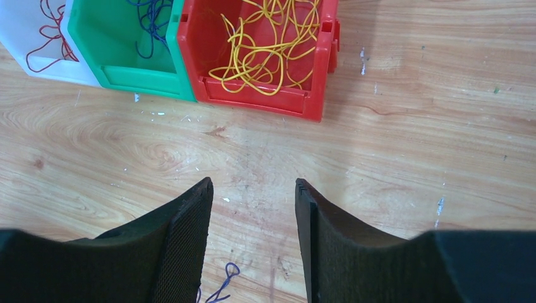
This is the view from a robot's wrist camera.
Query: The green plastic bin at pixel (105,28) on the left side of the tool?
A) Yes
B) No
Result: A) Yes
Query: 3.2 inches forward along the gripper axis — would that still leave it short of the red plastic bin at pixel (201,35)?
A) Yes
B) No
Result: A) Yes
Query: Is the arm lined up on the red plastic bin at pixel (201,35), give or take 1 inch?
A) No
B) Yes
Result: A) No
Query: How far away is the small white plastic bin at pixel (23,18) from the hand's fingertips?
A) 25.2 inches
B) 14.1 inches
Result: B) 14.1 inches
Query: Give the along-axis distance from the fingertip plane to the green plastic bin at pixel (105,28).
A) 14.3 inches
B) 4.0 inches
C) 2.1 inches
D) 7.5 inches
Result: D) 7.5 inches
